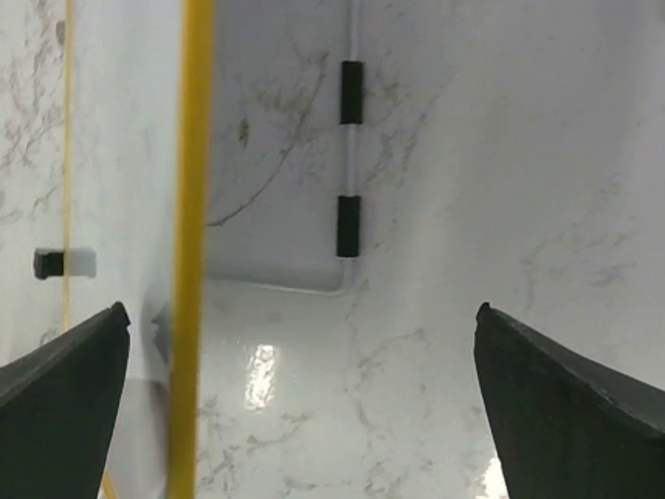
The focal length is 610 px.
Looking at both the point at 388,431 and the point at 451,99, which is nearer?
the point at 451,99

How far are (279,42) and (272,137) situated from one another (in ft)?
0.140

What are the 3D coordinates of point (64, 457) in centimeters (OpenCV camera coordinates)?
(-4.9, 3.8, 10.9)

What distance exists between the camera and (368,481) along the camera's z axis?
28.1 centimetres

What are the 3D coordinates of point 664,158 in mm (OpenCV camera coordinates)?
(120, -33, 222)

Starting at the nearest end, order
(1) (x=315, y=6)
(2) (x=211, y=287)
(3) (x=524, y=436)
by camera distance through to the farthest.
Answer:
(3) (x=524, y=436) → (1) (x=315, y=6) → (2) (x=211, y=287)

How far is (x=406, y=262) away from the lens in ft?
0.862

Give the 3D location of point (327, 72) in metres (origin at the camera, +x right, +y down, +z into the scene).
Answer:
(-0.002, -0.078, 0.267)

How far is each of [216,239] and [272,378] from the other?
0.073 metres

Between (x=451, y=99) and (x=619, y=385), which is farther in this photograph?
(x=451, y=99)

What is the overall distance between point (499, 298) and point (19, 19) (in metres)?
0.301

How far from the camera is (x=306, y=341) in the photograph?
0.286 metres

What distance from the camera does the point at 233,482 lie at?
31.1cm

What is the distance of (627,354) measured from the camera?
0.766 ft

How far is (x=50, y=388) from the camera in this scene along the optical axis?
0.103 metres

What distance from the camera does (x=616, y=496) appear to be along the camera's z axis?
8.4cm

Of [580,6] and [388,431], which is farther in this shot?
[388,431]

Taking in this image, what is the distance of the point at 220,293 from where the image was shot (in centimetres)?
30.1

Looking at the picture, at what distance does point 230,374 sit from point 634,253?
7.49 inches

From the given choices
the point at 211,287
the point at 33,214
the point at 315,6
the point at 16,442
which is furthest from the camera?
the point at 33,214

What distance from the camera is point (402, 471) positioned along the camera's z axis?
0.899 feet

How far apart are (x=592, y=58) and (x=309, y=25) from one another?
11.8cm

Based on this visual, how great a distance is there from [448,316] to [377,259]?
0.039m
